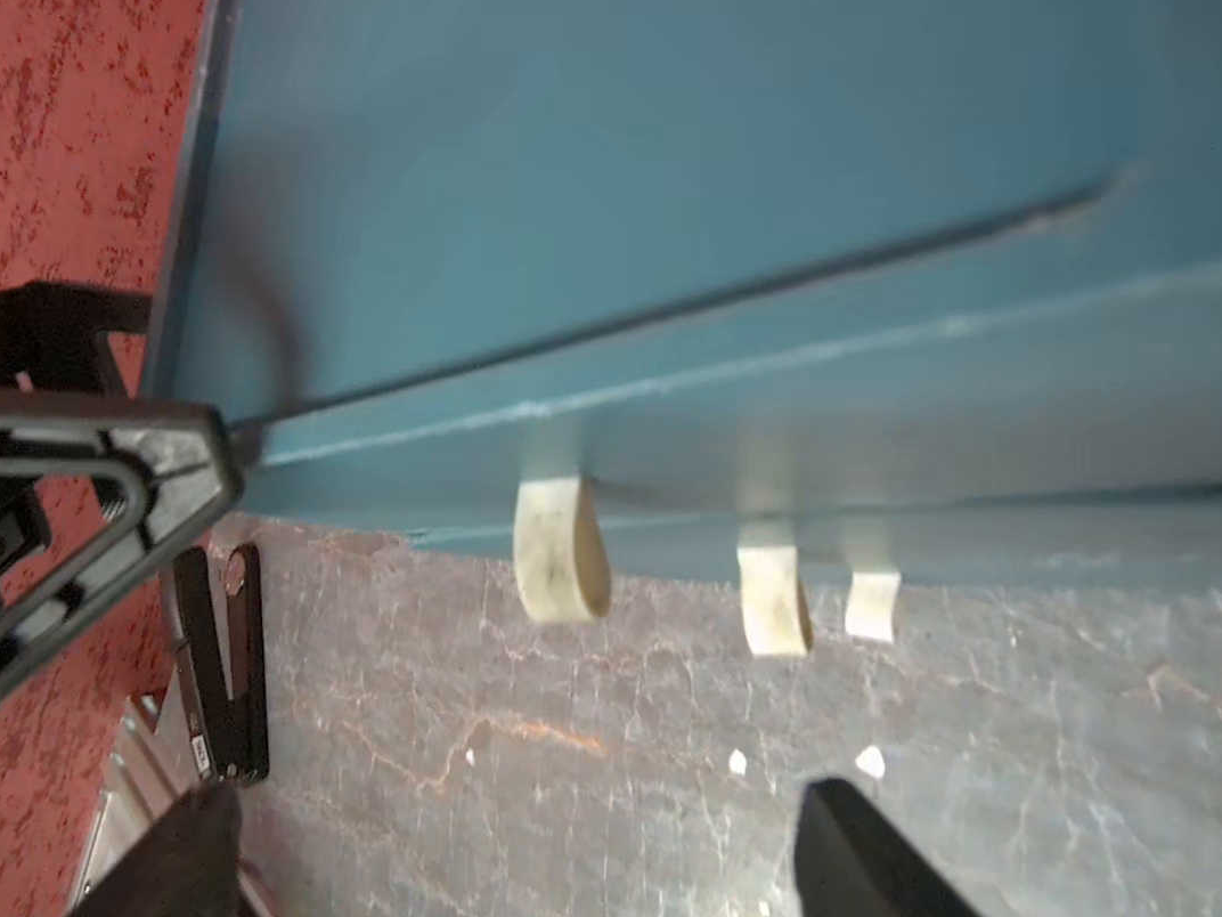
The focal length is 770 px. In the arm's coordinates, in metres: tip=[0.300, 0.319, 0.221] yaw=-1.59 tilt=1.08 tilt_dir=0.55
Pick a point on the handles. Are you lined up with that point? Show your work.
Handles: pixel (560, 553)
Going straight down, the gripper lands at: (995, 766)
Offset right in the picture ≈ 0.006 m, ignoring height (the point only appears left of the landing spot because of the viewpoint)
Offset up in the picture ≈ 0.032 m
Picture right, in the arm's axes = (cos(yaw), sin(yaw)) = (cos(-1.59), sin(-1.59)) = (-0.019, -1.000)
Picture up, in the arm's axes = (-sin(yaw), cos(yaw)) = (1.000, -0.019)
Move = offset right * picture right + offset up * picture up = 0.006 * (-0.019, -1.000) + 0.032 * (1.000, -0.019) = (0.032, -0.007) m
Goal = tip + move = (0.300, 0.319) + (0.032, -0.007) = (0.332, 0.312) m
Distance to move = sqrt(0.032^2 + (-0.007)^2) = 0.033 m
Lined up (within 0.02 m)? 0.033 >= 0.02, so no
